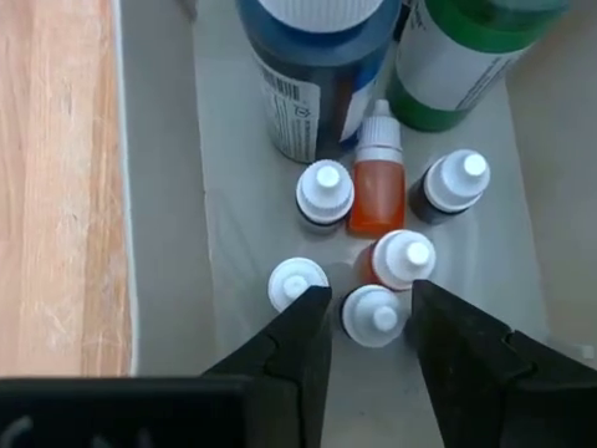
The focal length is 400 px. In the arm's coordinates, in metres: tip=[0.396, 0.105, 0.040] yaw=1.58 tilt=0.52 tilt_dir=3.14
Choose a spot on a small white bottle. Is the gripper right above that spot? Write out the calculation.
Small white bottle: at (374, 316)
Spot straight below the gripper: (370, 294)
Error right in the image: about 0.001 m
Error up in the image: about -0.006 m
Image right, in the arm's axes = (cos(yaw), sin(yaw)) = (cos(1.58), sin(1.58)) = (-0.009, 1.000)
Image up, in the arm's axes = (-sin(yaw), cos(yaw)) = (-1.000, -0.009)
Move = error right * image right + error up * image up = 0.001 * (-0.009, 1.000) + (-0.006) * (-1.000, -0.009) = (0.006, 0.001) m
Target = tip + move = (0.396, 0.105) + (0.006, 0.001) = (0.402, 0.106) m
Length of the move = sqrt(0.006^2 + 0.001^2) = 0.006 m
Lined up (within 0.02 m)? 0.006 < 0.02, so yes
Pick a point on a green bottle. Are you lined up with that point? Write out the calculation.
Green bottle: at (465, 37)
Spot straight below the gripper: (370, 294)
Error right in the image: about 0.022 m
Error up in the image: about 0.062 m
Image right, in the arm's axes = (cos(yaw), sin(yaw)) = (cos(1.58), sin(1.58)) = (-0.009, 1.000)
Image up, in the arm's axes = (-sin(yaw), cos(yaw)) = (-1.000, -0.009)
Move = error right * image right + error up * image up = 0.022 * (-0.009, 1.000) + 0.062 * (-1.000, -0.009) = (-0.062, 0.021) m
Target = tip + move = (0.396, 0.105) + (-0.062, 0.021) = (0.334, 0.126) m
Length of the move = sqrt((-0.062)^2 + 0.021^2) = 0.065 m
Lined up (within 0.02 m)? 0.065 >= 0.02, so no
